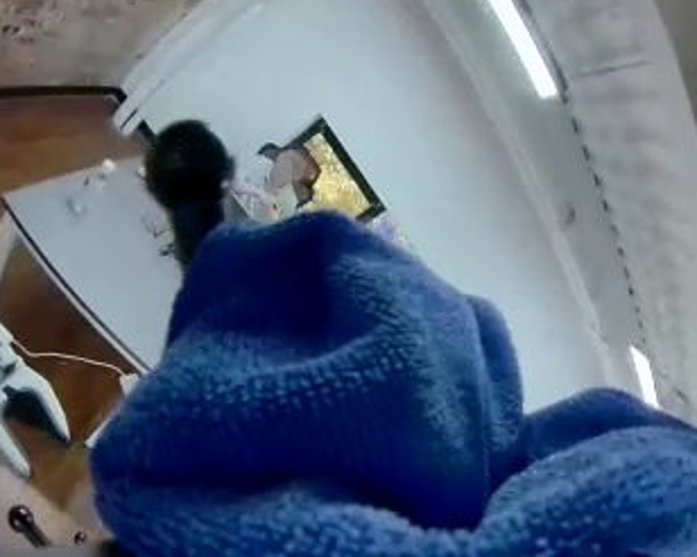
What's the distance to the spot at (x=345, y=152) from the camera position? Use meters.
Maybe 2.881m.
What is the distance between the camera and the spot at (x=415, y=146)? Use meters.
Around 2.736m.
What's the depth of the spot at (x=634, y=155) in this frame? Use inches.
Approximately 63.8in.
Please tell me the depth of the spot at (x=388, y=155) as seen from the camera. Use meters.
About 2.800m.
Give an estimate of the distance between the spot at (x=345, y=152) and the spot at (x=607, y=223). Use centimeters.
Straight line: 235.3cm.
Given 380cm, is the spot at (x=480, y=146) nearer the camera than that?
yes
